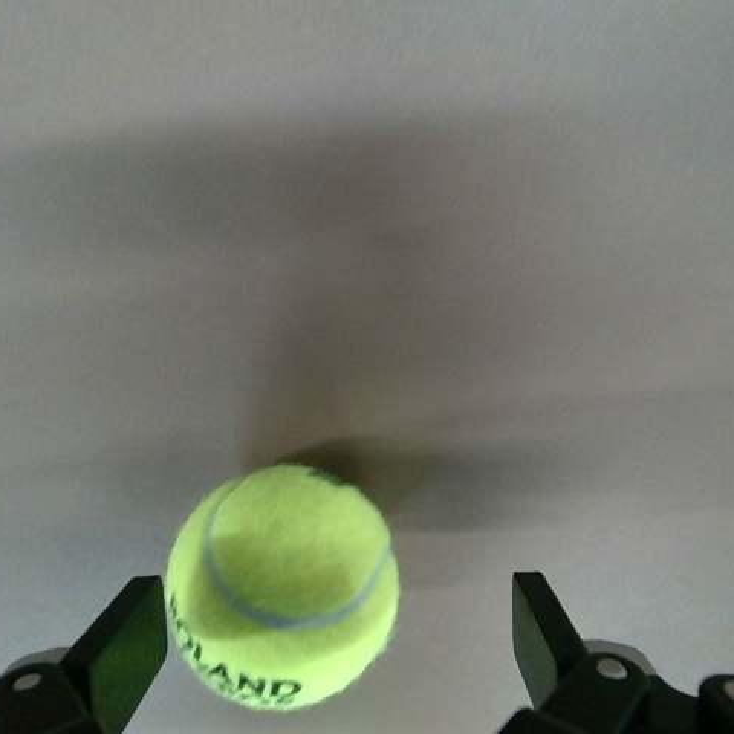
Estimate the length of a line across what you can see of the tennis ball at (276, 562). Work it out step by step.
True span ~ 6.1 cm
Edges: (256, 473), (308, 705)
Apparent span = sqrt((308 - 256)**2 + (705 - 473)**2) = 238 px
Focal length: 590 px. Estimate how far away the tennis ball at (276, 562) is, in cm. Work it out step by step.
Depth = focal length * true span / apparent span = 590 * 6.1 / 238 = 15.1 cm
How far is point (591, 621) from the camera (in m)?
0.212
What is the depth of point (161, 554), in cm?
21.4
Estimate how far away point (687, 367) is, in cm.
16.3
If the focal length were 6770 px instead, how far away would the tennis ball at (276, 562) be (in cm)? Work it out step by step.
Depth = focal length * true span / apparent span = 6770 * 6.1 / 238 = 173.5 cm
